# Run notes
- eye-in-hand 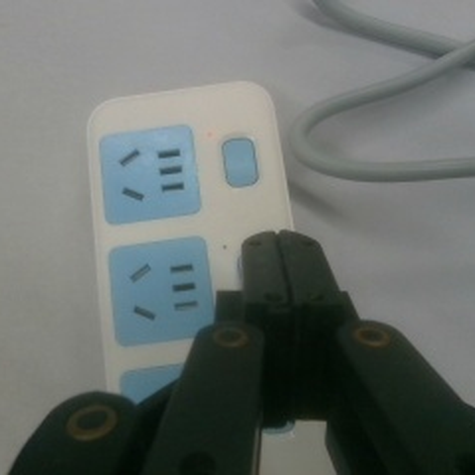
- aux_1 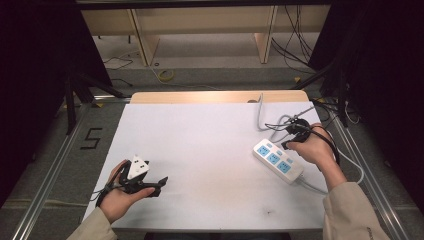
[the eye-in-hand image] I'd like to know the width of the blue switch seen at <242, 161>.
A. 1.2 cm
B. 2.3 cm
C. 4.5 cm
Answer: A.
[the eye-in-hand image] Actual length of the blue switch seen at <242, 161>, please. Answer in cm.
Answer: 1.8 cm
